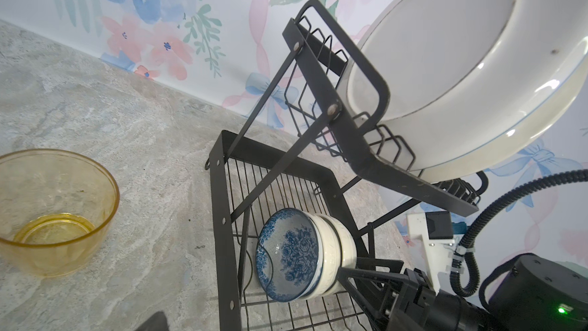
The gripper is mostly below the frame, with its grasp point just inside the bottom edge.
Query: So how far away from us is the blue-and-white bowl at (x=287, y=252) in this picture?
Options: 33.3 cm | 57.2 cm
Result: 33.3 cm
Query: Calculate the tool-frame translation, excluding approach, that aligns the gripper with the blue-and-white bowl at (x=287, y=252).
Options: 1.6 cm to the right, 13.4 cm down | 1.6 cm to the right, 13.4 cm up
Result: 1.6 cm to the right, 13.4 cm down
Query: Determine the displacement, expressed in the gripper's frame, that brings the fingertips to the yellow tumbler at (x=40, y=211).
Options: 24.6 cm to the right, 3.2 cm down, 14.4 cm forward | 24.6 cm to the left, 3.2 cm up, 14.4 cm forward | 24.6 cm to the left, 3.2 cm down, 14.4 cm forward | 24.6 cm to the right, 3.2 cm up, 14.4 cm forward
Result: 24.6 cm to the left, 3.2 cm down, 14.4 cm forward
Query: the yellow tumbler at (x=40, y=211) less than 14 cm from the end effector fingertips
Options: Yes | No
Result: No
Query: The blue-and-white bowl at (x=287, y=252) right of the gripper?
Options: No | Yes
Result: Yes
